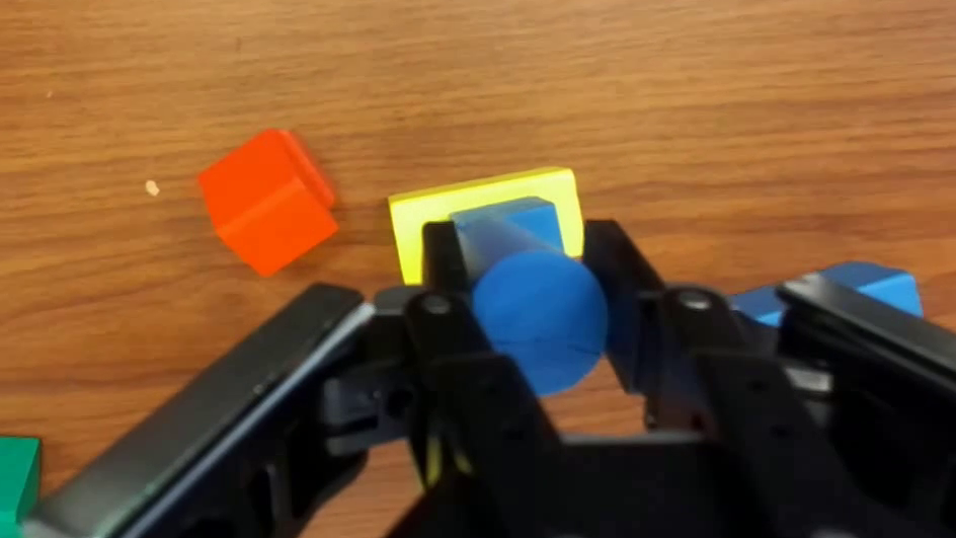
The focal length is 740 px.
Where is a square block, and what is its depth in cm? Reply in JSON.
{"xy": [267, 191], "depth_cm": 22.5}
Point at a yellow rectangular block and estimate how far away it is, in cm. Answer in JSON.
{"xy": [429, 202], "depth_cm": 24.7}
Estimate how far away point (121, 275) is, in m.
0.276
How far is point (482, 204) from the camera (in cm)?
24.6
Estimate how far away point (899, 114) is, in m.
0.280
